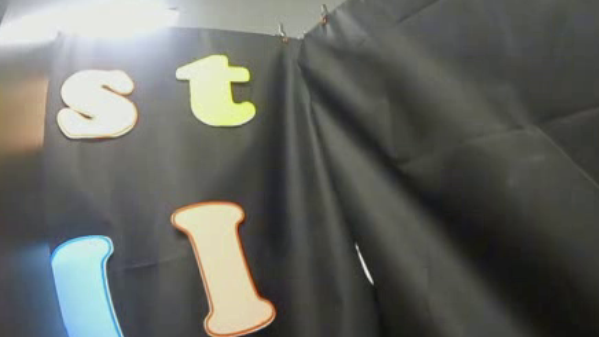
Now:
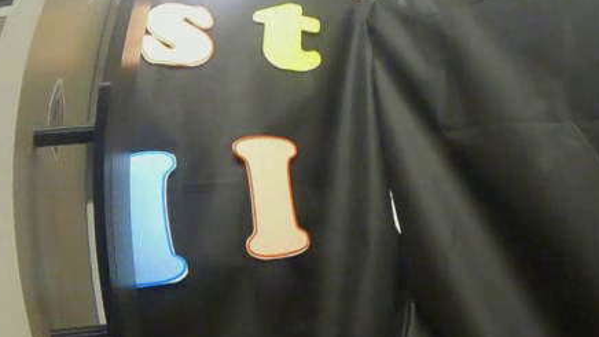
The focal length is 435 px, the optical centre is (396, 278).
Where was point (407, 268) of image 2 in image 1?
[388, 321]
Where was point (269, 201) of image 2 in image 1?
[222, 273]
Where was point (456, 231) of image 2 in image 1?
[432, 271]
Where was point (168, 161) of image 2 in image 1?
[104, 246]
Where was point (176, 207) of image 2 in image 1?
[120, 294]
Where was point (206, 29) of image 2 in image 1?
[127, 94]
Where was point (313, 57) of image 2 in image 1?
[247, 108]
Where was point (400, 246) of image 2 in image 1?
[376, 299]
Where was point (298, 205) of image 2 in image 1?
[255, 273]
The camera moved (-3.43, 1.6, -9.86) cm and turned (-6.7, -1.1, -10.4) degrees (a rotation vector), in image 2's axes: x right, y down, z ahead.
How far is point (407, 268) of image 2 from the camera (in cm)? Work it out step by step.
Match in image 1: (388, 321)
Lens distortion: small
Corrected for the turn = (388, 321) rotated by (6.7, 1.1, 10.4) degrees = (393, 269)
Shift in x = 393 - 407 = -14 px
Pixels from centre = 393 - 396 = -3 px
Depth = (focal length * move right - pixels from centre * move ahead) / shift = (435 * (-3.43) - (-3) * (-9.86)) / (-14) = (-1492.05 - 29.58) / (-14) = -1521.63 / (-14) = 108.7 cm
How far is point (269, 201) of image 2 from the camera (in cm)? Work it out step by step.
Match in image 1: (222, 273)
Lens distortion: too large to triangulate
Estimated depth: about 90.0 cm
